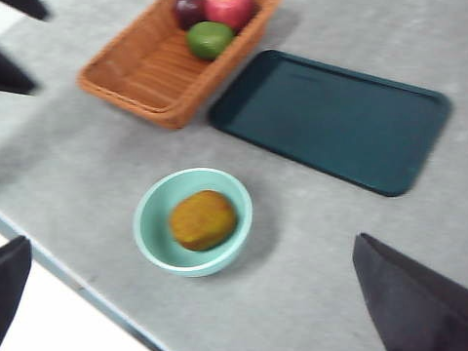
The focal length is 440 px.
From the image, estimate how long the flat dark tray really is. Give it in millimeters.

270 millimeters.

